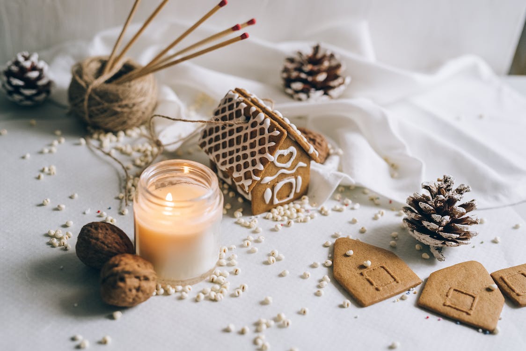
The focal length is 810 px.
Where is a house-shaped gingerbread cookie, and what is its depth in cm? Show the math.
Location: (258, 151)
Edges: (219, 105), (297, 197)
Span in the image = sqrt((297 - 219)^2 + (197 - 105)^2) = 121 px
Physical span ≈ 9.6 cm
Depth = focal length * physical span / span in the image = 810 * 9.6 / 121 = 64.3 cm
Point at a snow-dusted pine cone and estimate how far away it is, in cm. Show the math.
Location: (440, 216)
Edges: (437, 179), (444, 258)
Span in the image = sqrt((444 - 437)^2 + (258 - 179)^2) = 79 px
Physical span ≈ 6.0 cm
Depth = focal length * physical span / span in the image = 810 * 6.0 / 79 = 61.5 cm
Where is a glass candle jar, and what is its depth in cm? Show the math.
Location: (178, 220)
Edges: (175, 159), (182, 283)
Span in the image = sqrt((182 - 175)^2 + (283 - 159)^2) = 124 px
Physical span ≈ 8.8 cm
Depth = focal length * physical span / span in the image = 810 * 8.8 / 124 = 57.5 cm
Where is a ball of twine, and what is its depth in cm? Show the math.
Location: (111, 95)
Edges: (70, 84), (154, 106)
Span in the image = sqrt((154 - 70)^2 + (106 - 84)^2) = 87 px
Physical span ≈ 7.7 cm
Depth = focal length * physical span / span in the image = 810 * 7.7 / 87 = 71.7 cm
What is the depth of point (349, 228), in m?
0.65
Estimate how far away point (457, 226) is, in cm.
61.2
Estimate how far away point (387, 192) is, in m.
0.69
